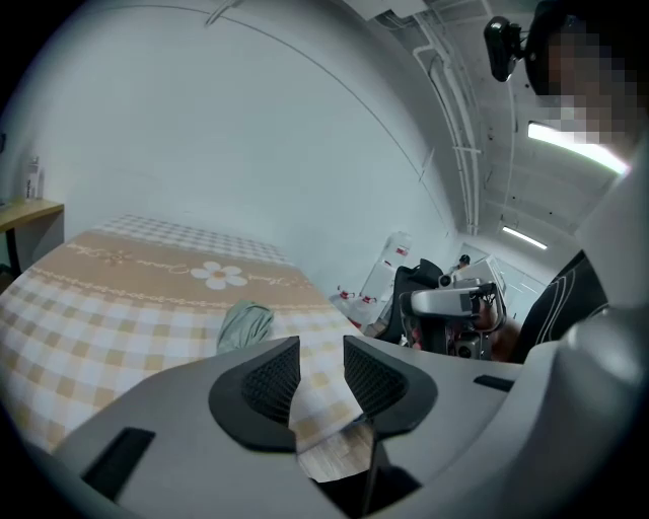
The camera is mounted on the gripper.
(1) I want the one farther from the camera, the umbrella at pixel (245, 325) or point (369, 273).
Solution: point (369, 273)
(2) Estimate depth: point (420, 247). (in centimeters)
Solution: 241.4 centimeters
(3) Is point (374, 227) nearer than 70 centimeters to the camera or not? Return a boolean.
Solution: false
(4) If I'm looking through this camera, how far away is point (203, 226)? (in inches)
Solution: 29.8 inches
